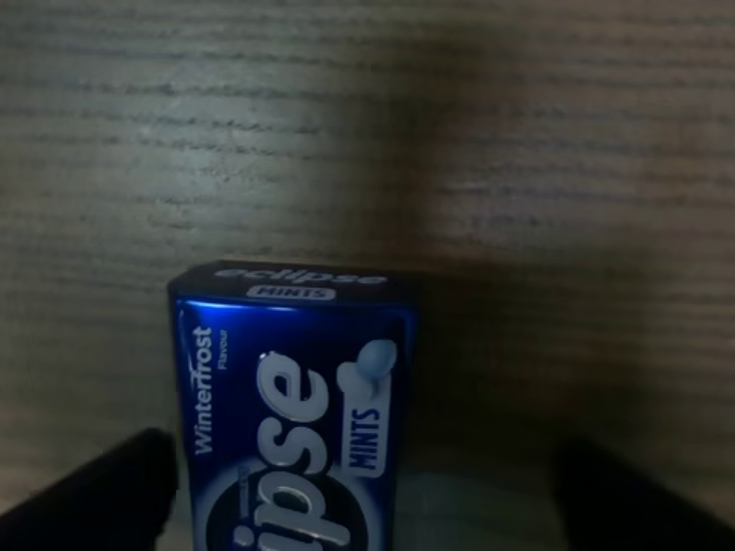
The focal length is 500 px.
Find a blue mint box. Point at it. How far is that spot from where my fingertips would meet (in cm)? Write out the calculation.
Where the fingertips would meet: pixel (371, 434), depth ≈ 9.9 cm
Blue mint box: pixel (296, 331), depth ≈ 7.3 cm
Forward = object depth - fingertip depth = 7.3 - 9.9 = -2.6 cm
Right of the fingertips ≈ -1.1 cm
Down from the fingertips ≈ -2.3 cm
Straight-line distance = √(forward² + right² + down²) = √((-2.6)² + (-1.1)² + (-2.3)²) = 3.6 cm
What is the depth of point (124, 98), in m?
0.088
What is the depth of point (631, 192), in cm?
9.0
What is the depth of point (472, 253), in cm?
9.4
